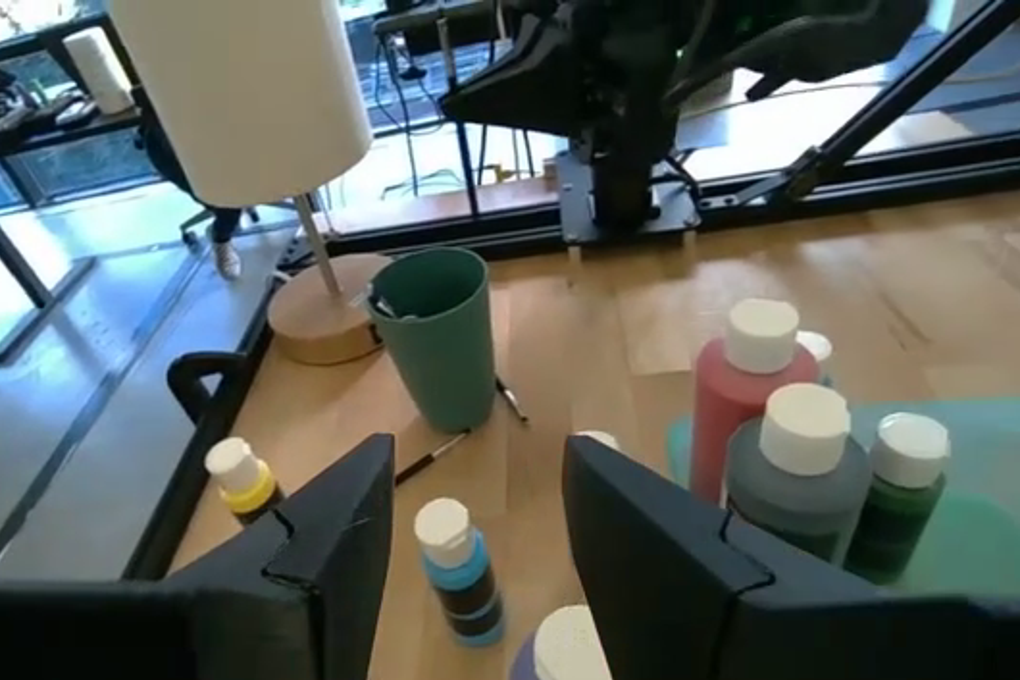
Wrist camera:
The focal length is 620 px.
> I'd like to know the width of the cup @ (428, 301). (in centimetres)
about 7 cm
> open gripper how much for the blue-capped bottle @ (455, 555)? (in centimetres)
about 3 cm
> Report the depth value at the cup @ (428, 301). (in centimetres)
about 46 cm
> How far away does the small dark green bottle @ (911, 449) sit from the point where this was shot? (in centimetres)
about 27 cm
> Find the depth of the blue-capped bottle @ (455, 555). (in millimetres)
about 297 mm
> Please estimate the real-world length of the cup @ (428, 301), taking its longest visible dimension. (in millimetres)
about 131 mm
